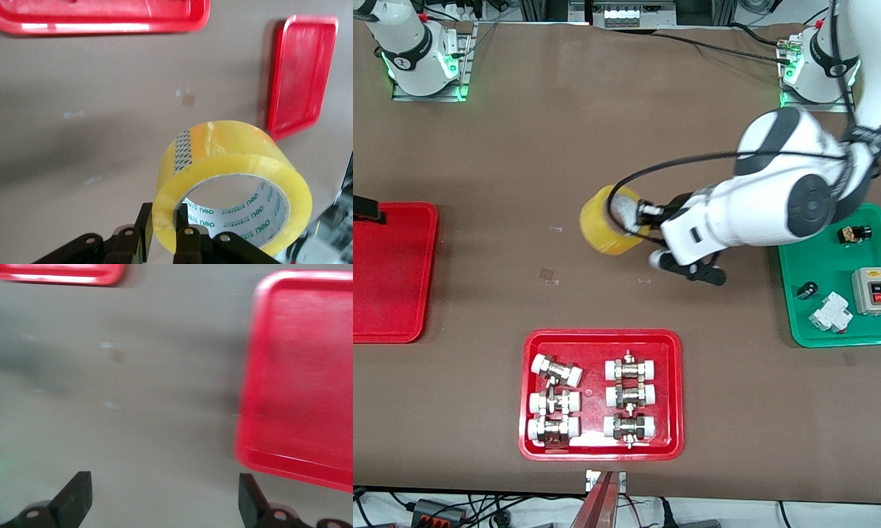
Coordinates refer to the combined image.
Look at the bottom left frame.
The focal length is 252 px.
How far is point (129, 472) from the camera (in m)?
0.594
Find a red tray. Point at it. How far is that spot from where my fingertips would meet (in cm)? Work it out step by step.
Where the fingertips would meet: at (167, 478), depth ≈ 16.4 cm
Red tray: at (322, 380), depth ≈ 39.6 cm
Forward = object depth − fingertip depth = 39.6 − 16.4 = 23.2 cm
Right of the fingertips ≈ 23.0 cm
Down from the fingertips ≈ -7.1 cm
Distance = √(forward² + right² + down²) = √(23.2² + 23.0² + (-7.1)²) = 33.4 cm
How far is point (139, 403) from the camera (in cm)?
52.5
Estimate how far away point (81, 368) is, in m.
0.545
